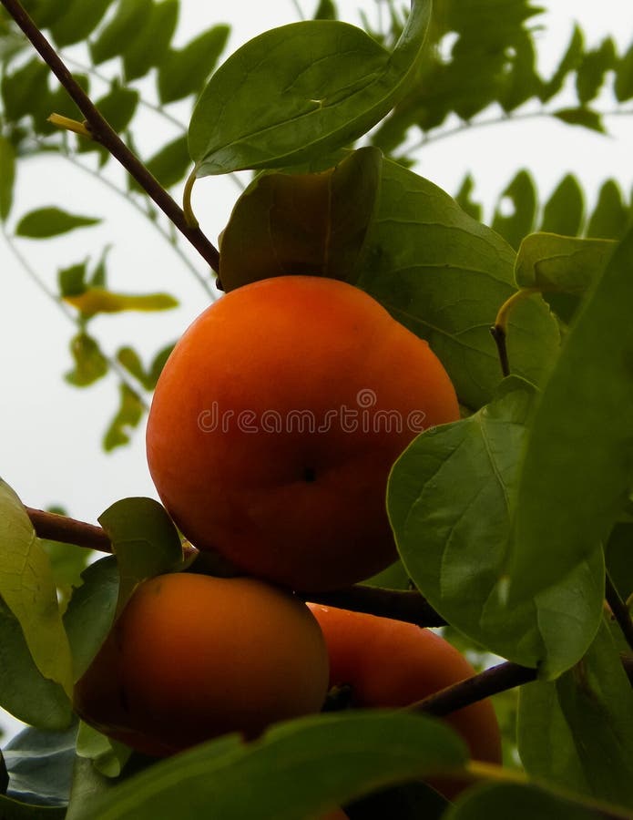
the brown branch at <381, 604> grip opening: 6 mm
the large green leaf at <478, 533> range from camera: 361 mm
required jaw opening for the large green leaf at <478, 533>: 58 mm
